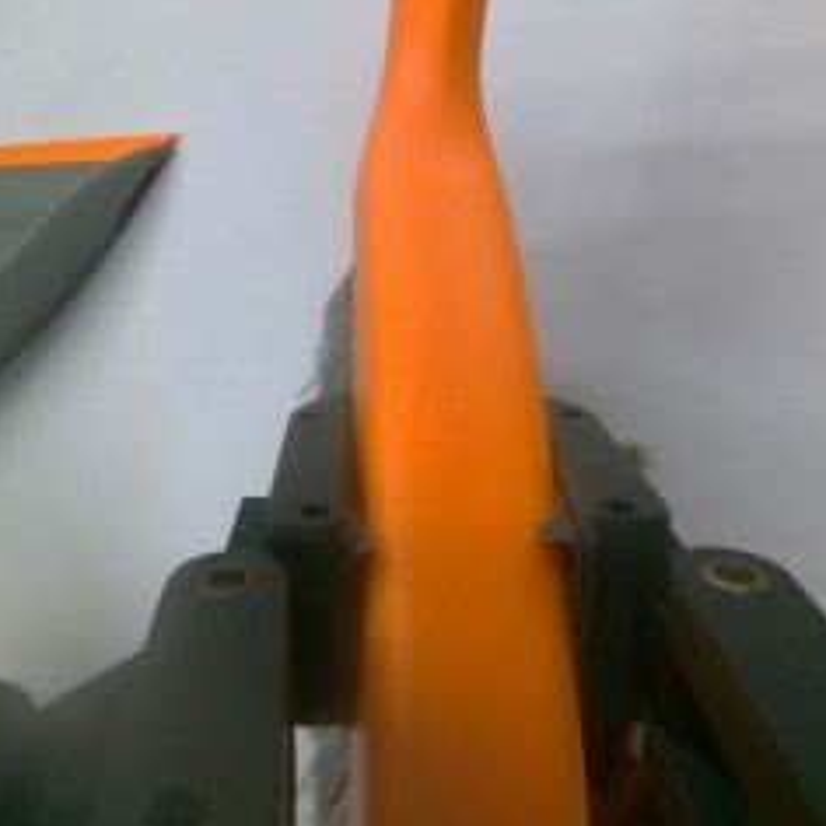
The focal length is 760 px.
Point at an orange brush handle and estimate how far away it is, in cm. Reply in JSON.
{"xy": [467, 722], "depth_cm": 7.0}
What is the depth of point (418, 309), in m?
0.089
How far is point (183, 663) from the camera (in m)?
0.059
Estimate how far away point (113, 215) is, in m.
0.231
